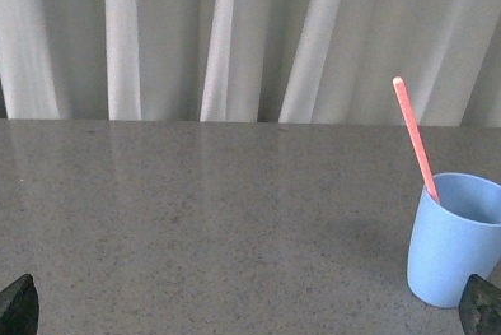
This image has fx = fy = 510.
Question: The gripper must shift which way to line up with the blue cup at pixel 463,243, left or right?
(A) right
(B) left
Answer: A

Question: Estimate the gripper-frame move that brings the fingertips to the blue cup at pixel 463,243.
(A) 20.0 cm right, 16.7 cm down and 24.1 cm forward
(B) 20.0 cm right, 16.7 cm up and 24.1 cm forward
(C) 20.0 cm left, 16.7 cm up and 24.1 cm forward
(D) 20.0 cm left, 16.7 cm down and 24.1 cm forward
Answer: A

